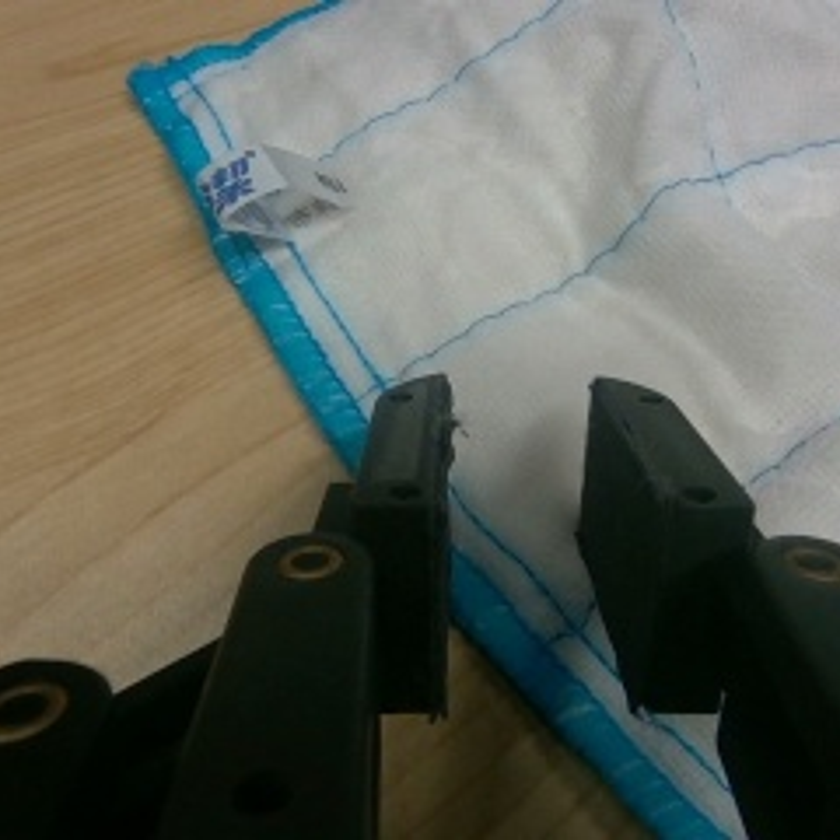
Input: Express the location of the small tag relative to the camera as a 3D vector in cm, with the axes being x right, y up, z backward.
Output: (-2.9, 3.9, -13.0)
